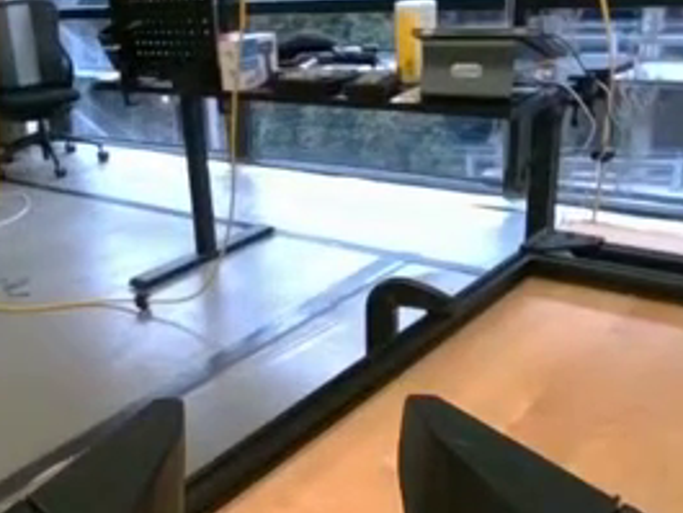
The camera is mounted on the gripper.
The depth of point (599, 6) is 3.44 meters.
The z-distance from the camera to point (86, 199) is 4.33 meters.
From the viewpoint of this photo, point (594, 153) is 2.52 meters away.
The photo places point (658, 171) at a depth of 3.55 meters.
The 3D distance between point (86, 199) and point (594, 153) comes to 2.75 meters.
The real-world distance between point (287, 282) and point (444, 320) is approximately 2.51 meters.
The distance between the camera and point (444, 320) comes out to 0.73 meters.
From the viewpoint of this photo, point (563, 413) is 0.61 meters away.
